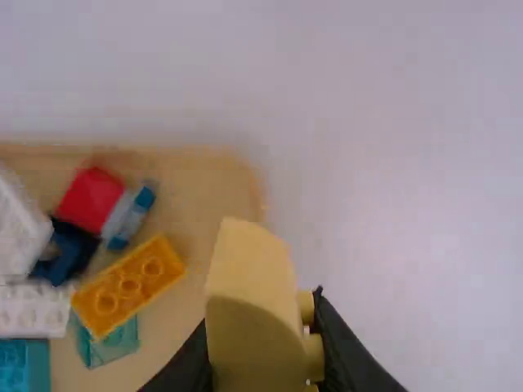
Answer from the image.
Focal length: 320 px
<question>Edge to edge, how wide is the orange-yellow brick located at (127, 286) (m)? Reply in plain English.</question>
<answer>It's about 0.032 meters across.</answer>
<question>Before I go further, how long is the orange-yellow brick located at (127, 286) (m)? Reply in plain English.</question>
<answer>It's 0.072 meters long.</answer>
<question>How do the pale yellow block located at (250, 310) and the teal block located at (110, 340) compare, which is closer to the camera? Reply in plain English.</question>
<answer>The closer one is the pale yellow block.</answer>
